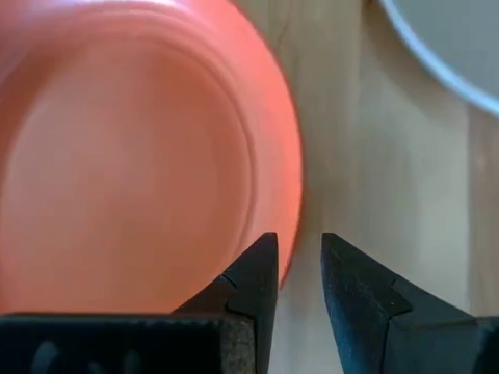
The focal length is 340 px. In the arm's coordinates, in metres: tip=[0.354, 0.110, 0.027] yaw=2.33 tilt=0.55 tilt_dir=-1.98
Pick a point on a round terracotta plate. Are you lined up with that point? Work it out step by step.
Round terracotta plate: pixel (119, 141)
Where the gripper would land: (315, 246)
Gap right in the picture: about -0.092 m
Gap up in the picture: about 0.050 m
Picture right, in the arm's axes = (cos(yaw), sin(yaw)) = (cos(2.33), sin(2.33)) = (-0.688, 0.725)
Picture up, in the arm's axes = (-sin(yaw), cos(yaw)) = (-0.725, -0.688)
Move = gap right * picture right + gap up * picture up = -0.092 * (-0.688, 0.725) + 0.050 * (-0.725, -0.688) = (0.027, -0.101) m
New position = tip + move = (0.354, 0.110) + (0.027, -0.101) = (0.381, 0.009) m
Length of the move = sqrt(0.027^2 + (-0.101)^2) = 0.105 m
Lined up (within 0.02 m)? 0.105 >= 0.02, so no
